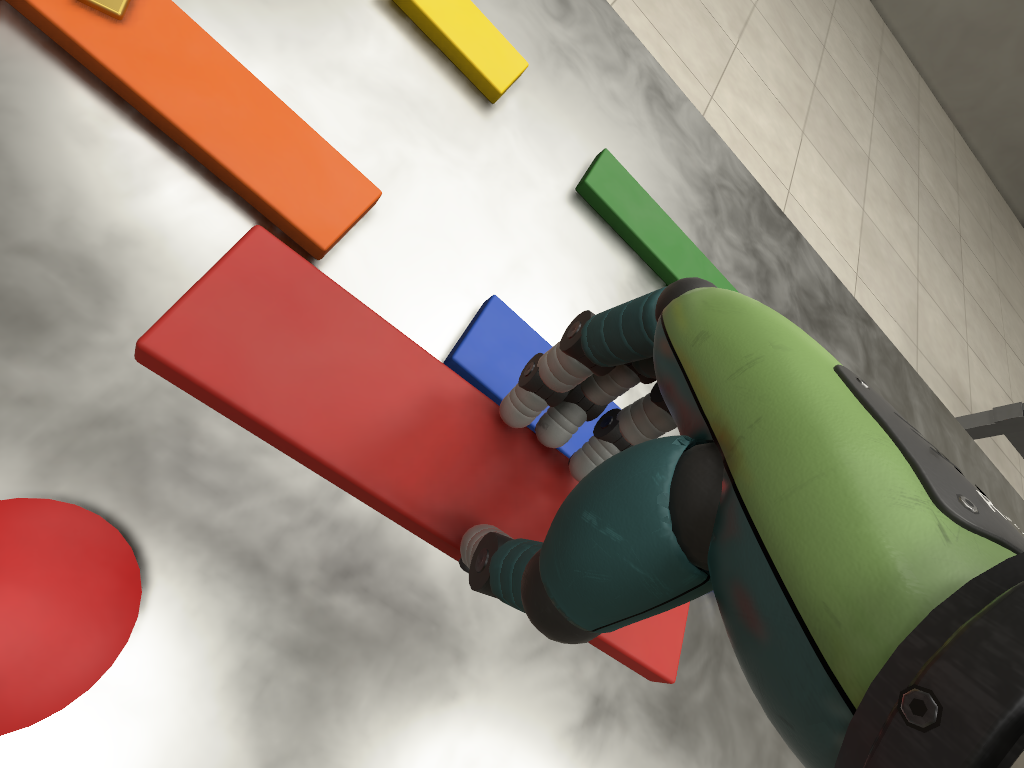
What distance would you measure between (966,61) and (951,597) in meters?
6.85

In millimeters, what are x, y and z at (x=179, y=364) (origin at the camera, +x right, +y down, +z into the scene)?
(-91, -5, 155)

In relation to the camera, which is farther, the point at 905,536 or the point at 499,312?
the point at 499,312

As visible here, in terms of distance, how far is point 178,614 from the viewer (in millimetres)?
235

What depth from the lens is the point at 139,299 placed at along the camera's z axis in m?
0.26

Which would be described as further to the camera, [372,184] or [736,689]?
[736,689]

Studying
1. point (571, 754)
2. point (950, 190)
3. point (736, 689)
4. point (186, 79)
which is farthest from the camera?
point (950, 190)

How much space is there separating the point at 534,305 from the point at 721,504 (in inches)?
12.64

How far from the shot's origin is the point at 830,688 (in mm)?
66

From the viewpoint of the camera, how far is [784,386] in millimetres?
95

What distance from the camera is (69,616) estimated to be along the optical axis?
0.639 ft

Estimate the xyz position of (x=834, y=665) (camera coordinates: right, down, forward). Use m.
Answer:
(0.038, 0.033, 0.066)

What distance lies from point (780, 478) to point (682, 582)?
2.7 cm

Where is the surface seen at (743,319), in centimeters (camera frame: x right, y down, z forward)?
(4.7, -1.3, 11.4)

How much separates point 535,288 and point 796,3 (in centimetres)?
450.8

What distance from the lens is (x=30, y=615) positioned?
0.621 ft

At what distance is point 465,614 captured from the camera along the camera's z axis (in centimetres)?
30.4

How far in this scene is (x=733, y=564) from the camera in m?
0.08

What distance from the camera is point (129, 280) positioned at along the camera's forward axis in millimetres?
261

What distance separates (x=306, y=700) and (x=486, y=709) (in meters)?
0.09

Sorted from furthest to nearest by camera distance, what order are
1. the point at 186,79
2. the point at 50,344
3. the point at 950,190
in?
the point at 950,190, the point at 186,79, the point at 50,344

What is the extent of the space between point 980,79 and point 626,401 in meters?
6.64

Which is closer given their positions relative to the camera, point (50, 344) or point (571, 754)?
point (50, 344)
